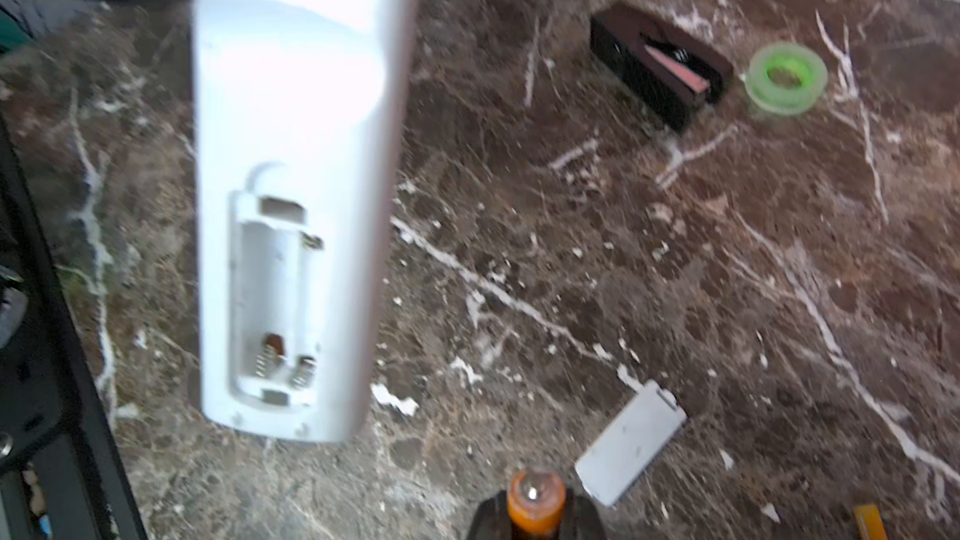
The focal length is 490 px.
<question>To push the black stapler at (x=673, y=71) away from the orange battery at (x=867, y=514), which side of the black stapler does my hand go on, left or right, from the camera's view?</question>
<answer>right</answer>
<question>In a camera coordinate system whose z axis points into the scene, would the black stapler sit at a higher z than the orange battery at (x=867, y=514)?</question>
<answer>yes</answer>
<question>Told to pick the object farther right in the photo, which should the robot choose: the black stapler or the orange battery at (x=867, y=514)?</question>
<answer>the orange battery</answer>
<question>Which of the orange battery at (x=867, y=514) or the black stapler survives longer if the picture is cropped downward from its top?</question>
<answer>the orange battery</answer>
